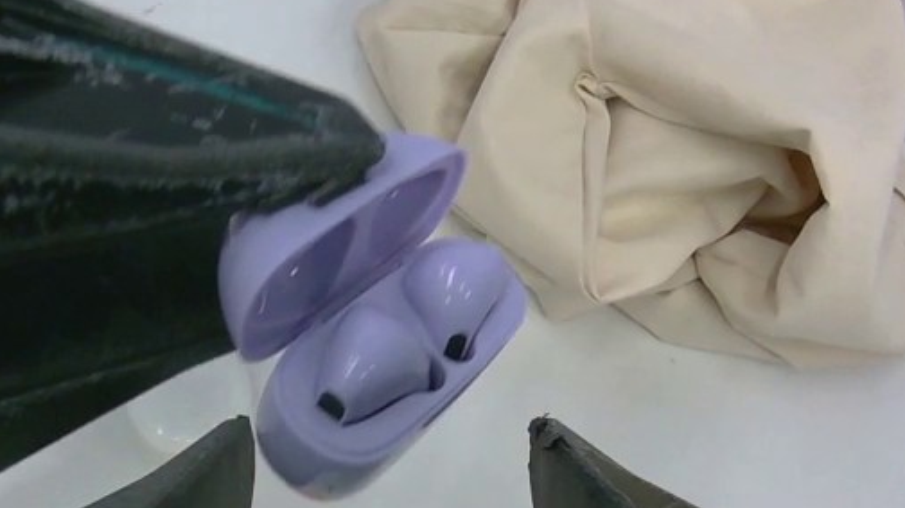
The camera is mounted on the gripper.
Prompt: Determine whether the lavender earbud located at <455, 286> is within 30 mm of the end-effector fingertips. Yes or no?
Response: no

